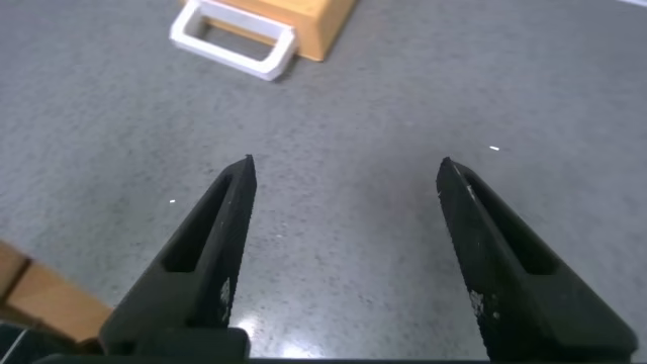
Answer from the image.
Q: I'd like the distance from the camera to pixel (340,320).
a. 132cm b. 31cm c. 82cm d. 51cm
A: b.
Q: how far is the drawer near (307,20) from pixel (491,49) in real life
a. 88cm b. 21cm c. 43cm
A: b.
Q: What's the depth of the drawer near (307,20) in this frame?
a. 33cm b. 71cm
A: a.
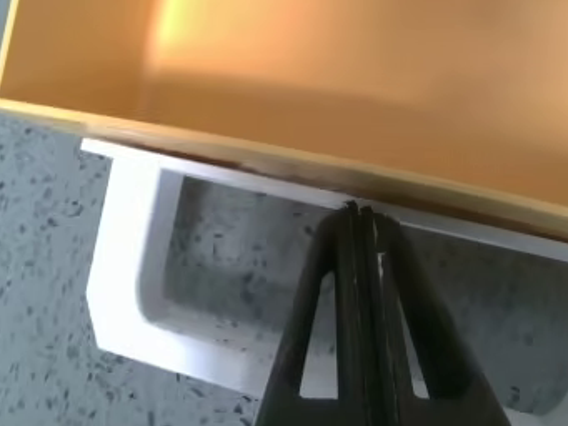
Q: I'd like the distance from the camera to pixel (392,365).
a. 8cm b. 4cm c. 2cm d. 18cm
A: a.
Q: how far is the handle near (147,313) from pixel (335,34) in real life
a. 10cm b. 5cm c. 2cm
A: a.
Q: What's the depth of the handle near (147,313) in this frame?
a. 8cm b. 16cm
A: b.
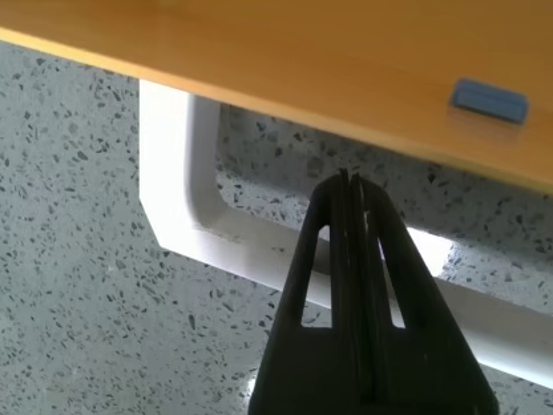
Q: I'd like the distance from the camera to pixel (65,190).
a. 9cm b. 35cm c. 18cm d. 5cm
A: c.
Q: how far is pixel (65,190) from the handle near (192,213) in real life
a. 9cm b. 5cm c. 3cm d. 1cm
A: a.
Q: What's the depth of pixel (355,361) in this frame?
a. 7cm b. 4cm c. 5cm d. 10cm
A: a.
